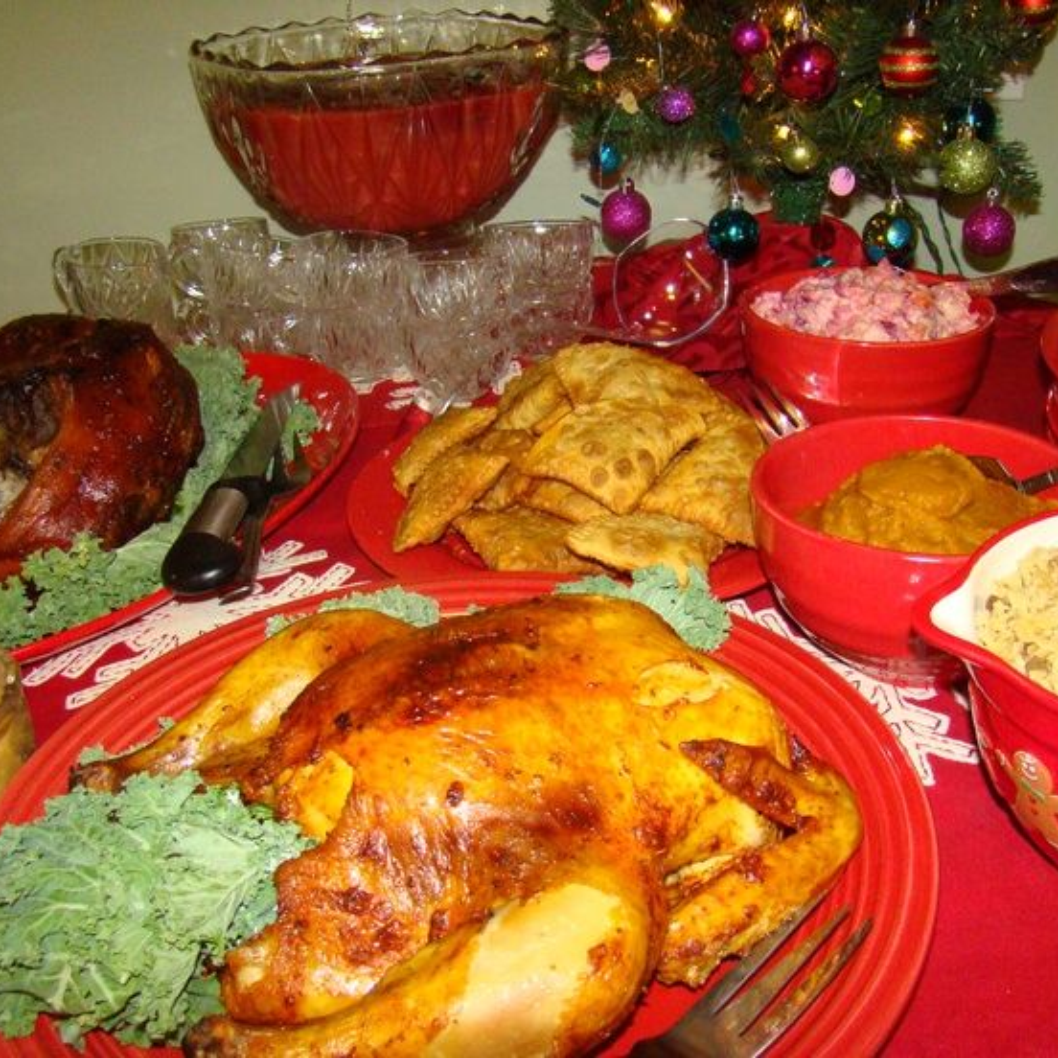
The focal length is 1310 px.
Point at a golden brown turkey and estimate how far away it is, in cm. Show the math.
Position in the image: (501, 827)
Opposite edges: (87, 781), (851, 792)
Apparent size = sqrt((851 - 87)**2 + (792 - 781)**2) = 764 px
Physical size ~ 29.6 cm
Depth = focal length * physical size / apparent size = 1310 * 29.6 / 764 = 50.8 cm
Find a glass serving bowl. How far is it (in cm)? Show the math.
Position in the image: (382, 115)
Opposite edges: (209, 119), (554, 112)
Apparent size = sqrt((554 - 209)**2 + (119 - 112)**2) = 345 px
Physical size ~ 28.8 cm
Depth = focal length * physical size / apparent size = 1310 * 28.8 / 345 = 109.4 cm
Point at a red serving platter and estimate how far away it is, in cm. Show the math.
Position in the image: (455, 551)
Opposite edges: (347, 508), (761, 585)
Apparent size = sqrt((761 - 347)**2 + (585 - 508)**2) = 421 px
Physical size ~ 24.2 cm
Depth = focal length * physical size / apparent size = 1310 * 24.2 / 421 = 75.3 cm
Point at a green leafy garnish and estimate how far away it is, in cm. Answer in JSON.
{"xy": [117, 907], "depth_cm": 47.5}
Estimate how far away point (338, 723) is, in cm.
51.2
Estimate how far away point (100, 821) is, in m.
0.495
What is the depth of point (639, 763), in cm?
52.3
